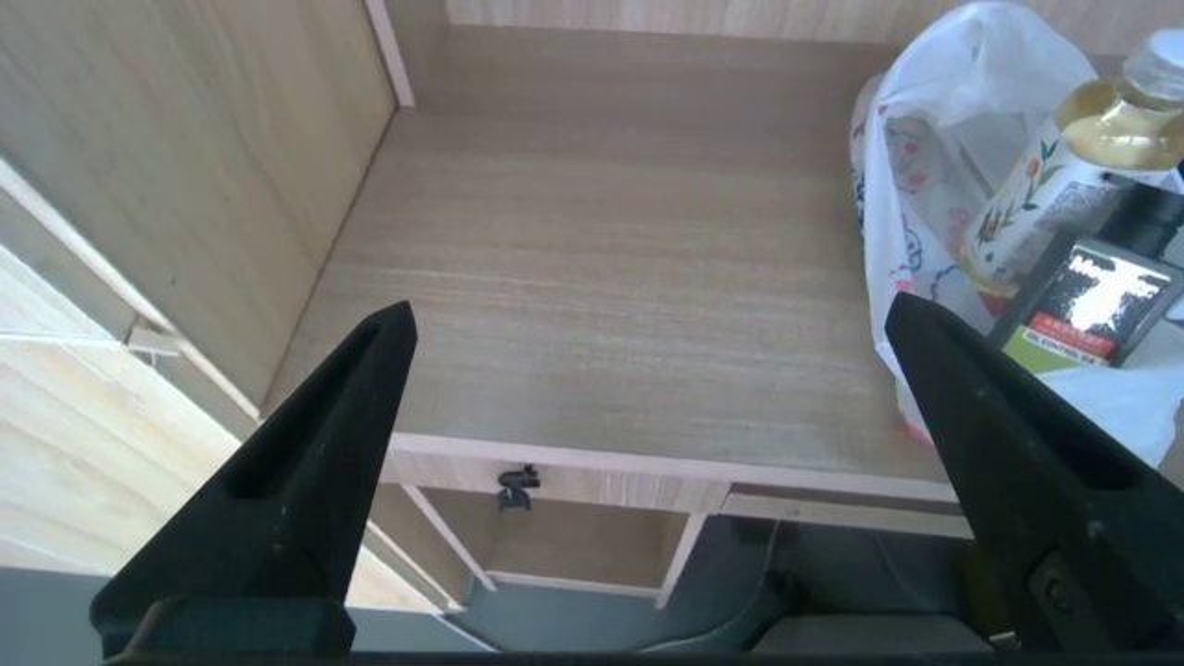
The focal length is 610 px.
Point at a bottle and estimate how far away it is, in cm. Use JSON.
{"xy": [1112, 132], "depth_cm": 32.3}
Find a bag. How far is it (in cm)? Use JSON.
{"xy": [951, 111], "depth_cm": 48.7}
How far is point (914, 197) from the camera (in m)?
0.473
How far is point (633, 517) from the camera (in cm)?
91.8
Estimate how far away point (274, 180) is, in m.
0.376
